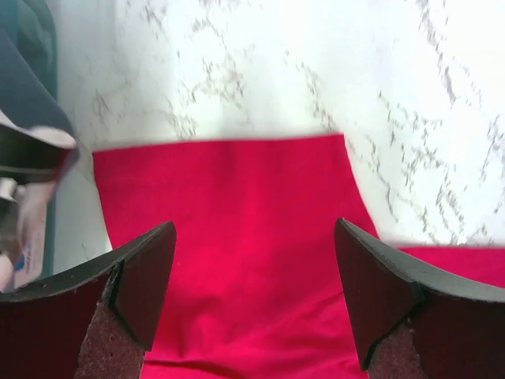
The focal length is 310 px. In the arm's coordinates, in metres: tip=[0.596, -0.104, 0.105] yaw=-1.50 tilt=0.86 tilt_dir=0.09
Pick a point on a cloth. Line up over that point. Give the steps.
Cloth: pixel (255, 309)
Spot straight below the gripper: (257, 212)
Offset right in the image ≈ -0.002 m
Offset up in the image ≈ -0.074 m
Image right, in the arm's axes = (cos(yaw), sin(yaw)) = (cos(-1.50), sin(-1.50)) = (0.071, -0.997)
Image up, in the arm's axes = (-sin(yaw), cos(yaw)) = (0.997, 0.071)
Move = offset right × image right + offset up × image up = -0.002 × (0.071, -0.997) + (-0.074) × (0.997, 0.071) = (-0.074, -0.003) m
New position = tip + move = (0.596, -0.104) + (-0.074, -0.003) = (0.522, -0.107) m
Length of the move = √((-0.074)² + (-0.003)²) = 0.074 m
Lined up to begin with (within 0.02 m)? 0.074 ≥ 0.02, so no
